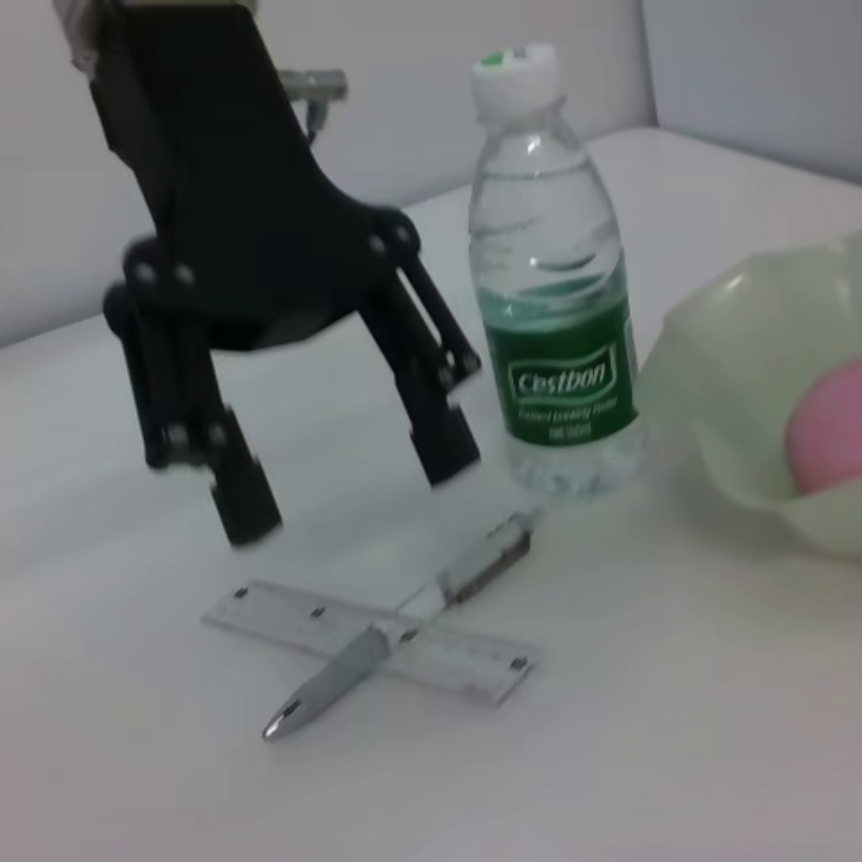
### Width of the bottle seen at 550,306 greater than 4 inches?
no

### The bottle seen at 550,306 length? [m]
0.178 metres

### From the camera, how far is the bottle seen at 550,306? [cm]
41.3 centimetres

